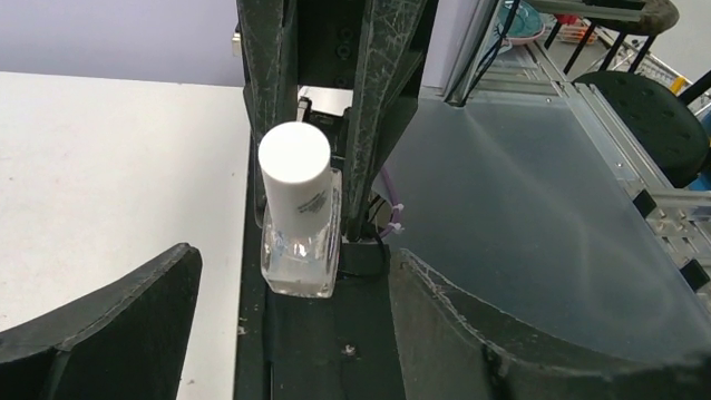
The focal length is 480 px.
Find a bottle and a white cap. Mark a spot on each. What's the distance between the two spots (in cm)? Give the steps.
Bottle: at (302, 179), depth ~ 9.9 cm
White cap: at (292, 146), depth ~ 10.1 cm
Offset across the image ~ 0.7 cm
Depth offset = 10.1 - 9.9 = 0.2 cm
Distance = sqrt(offset across the image**2 + depth offset**2) = sqrt(0.7**2 + 0.2**2) = 0.7 cm
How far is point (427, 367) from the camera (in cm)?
10.0
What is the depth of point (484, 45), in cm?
72.0
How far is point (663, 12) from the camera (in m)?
1.471
